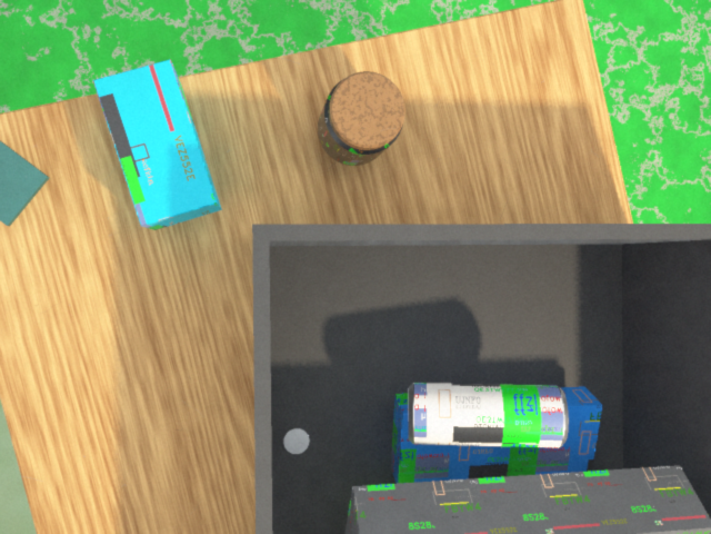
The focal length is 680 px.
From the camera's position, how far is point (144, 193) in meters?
0.58

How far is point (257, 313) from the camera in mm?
500

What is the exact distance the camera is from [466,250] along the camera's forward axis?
0.69m

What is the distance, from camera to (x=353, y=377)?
68.0cm

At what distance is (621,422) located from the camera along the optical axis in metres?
0.72

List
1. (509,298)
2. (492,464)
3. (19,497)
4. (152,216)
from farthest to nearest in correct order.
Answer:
1. (19,497)
2. (509,298)
3. (492,464)
4. (152,216)

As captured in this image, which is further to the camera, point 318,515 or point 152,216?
point 318,515

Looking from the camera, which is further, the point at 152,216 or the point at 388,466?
the point at 388,466

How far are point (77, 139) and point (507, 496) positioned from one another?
0.50 m

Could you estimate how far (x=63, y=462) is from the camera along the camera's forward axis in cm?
64.4

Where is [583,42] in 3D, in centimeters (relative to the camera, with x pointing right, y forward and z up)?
(24.2, 71.5, 23.7)

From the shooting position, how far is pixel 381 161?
68.5 centimetres

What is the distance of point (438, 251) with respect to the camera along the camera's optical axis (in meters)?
0.69

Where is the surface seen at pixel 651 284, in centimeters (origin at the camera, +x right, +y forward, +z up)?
(29.2, 66.6, -1.7)

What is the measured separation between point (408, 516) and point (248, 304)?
260 millimetres

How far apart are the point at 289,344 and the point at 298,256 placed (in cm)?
8.8

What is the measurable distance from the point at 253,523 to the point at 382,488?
0.651ft
